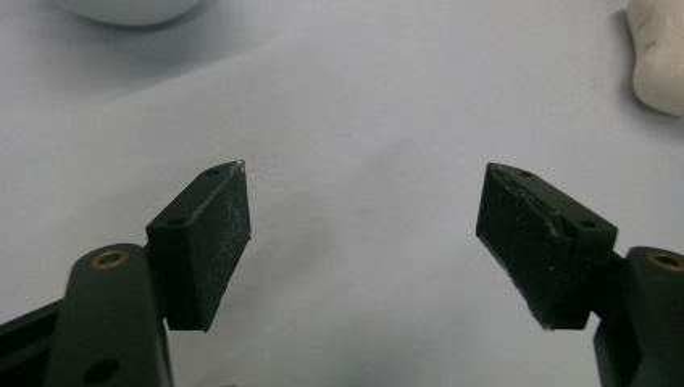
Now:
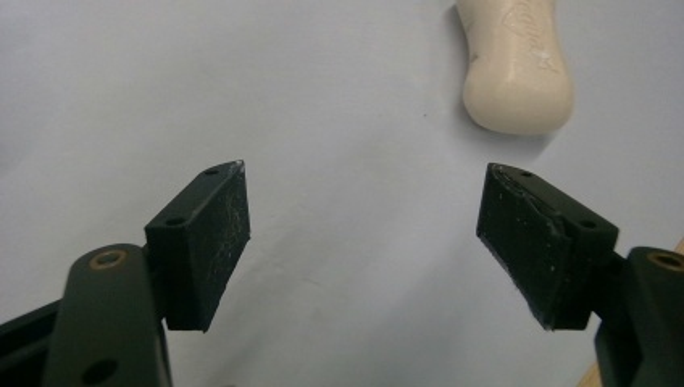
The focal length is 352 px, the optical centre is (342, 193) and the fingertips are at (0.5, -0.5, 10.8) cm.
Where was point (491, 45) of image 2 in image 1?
[673, 35]
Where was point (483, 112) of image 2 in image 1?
[658, 86]
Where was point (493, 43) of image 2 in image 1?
[675, 33]
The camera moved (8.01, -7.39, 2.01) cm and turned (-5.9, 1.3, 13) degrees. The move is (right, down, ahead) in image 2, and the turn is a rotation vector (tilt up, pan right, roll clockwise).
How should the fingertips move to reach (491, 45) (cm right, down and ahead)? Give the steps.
Match in image 1: (673, 35)
Lens distortion: small
Corrected for the turn = (673, 35) rotated by (5.9, -1.3, -13) degrees = (629, -81)
Shift in x = 629 − 491 = 138 px
Pixels from centre = 629 − 342 = 287 px
Depth = (focal length × move right − pixels from centre × move ahead) ÷ shift = (352 × 8.01 − 287 × 2.01) ÷ 138 = (2819.52 − 576.87) ÷ 138 = 2242.65 ÷ 138 = 16.3 cm
Right of the camera = (x − centre x) × depth ÷ focal length = (491 − 342) × 16.3 ÷ 352 = 6.9 cm
Down from the camera = (y − centre y) × depth ÷ focal length = (45 − 193) × 16.3 ÷ 352 = -6.9 cm
From the fingertips = (right, down, depth) − fingertips = (6.9, -6.9, 16.3) − (0.5, -0.5, 10.8) = (6.4, -6.4, 5.5) cm
Between the fingers? no
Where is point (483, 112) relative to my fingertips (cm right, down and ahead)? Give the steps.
Match in image 1: (658, 86)
Lens distortion: small
Corrected for the turn = (658, 86) rotated by (5.9, -1.3, -13) degrees = (622, -23)
Shift in x = 622 − 483 = 139 px
Pixels from centre = 622 − 342 = 280 px
Depth = (focal length × move right − pixels from centre × move ahead) ÷ shift = (352 × 8.01 − 280 × 2.01) ÷ 139 = (2819.52 − 562.8) ÷ 139 = 2256.72 ÷ 139 = 16.2 cm
Right of the camera = (x − centre x) × depth ÷ focal length = (483 − 342) × 16.2 ÷ 352 = 6.5 cm
Down from the camera = (y − centre y) × depth ÷ focal length = (112 − 193) × 16.2 ÷ 352 = -3.7 cm
From the fingertips = (right, down, depth) − fingertips = (6.5, -3.7, 16.2) − (0.5, -0.5, 10.8) = (6.0, -3.2, 5.4) cm
Between the fingers? no
